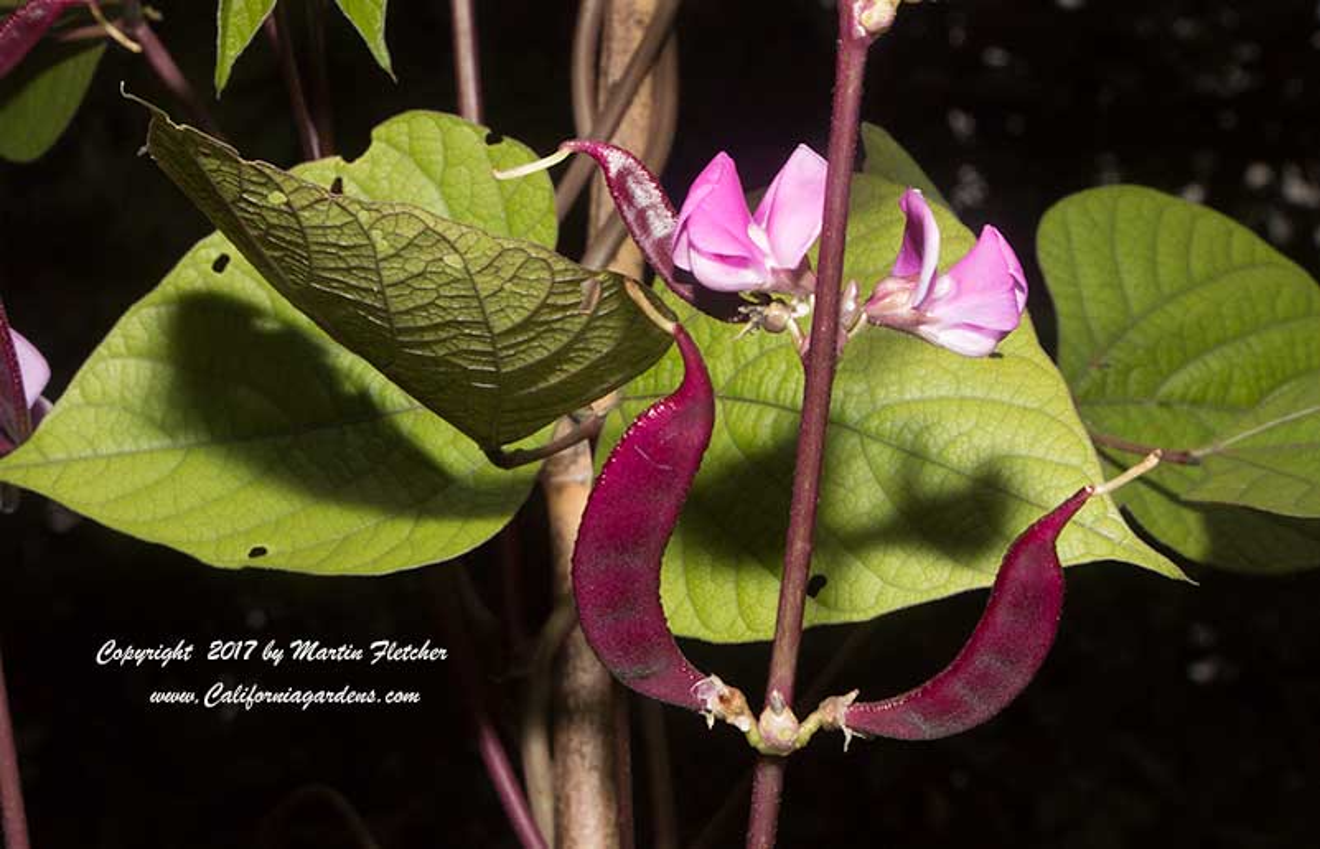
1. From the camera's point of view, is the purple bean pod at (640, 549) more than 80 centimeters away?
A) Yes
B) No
B) No
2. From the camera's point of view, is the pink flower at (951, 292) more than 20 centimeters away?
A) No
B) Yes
B) Yes
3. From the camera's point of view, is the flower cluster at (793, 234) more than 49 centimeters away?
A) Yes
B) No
B) No
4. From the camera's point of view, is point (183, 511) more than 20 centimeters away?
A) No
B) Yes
B) Yes
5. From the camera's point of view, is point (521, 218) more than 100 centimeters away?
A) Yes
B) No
B) No
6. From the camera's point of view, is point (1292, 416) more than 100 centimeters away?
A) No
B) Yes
A) No
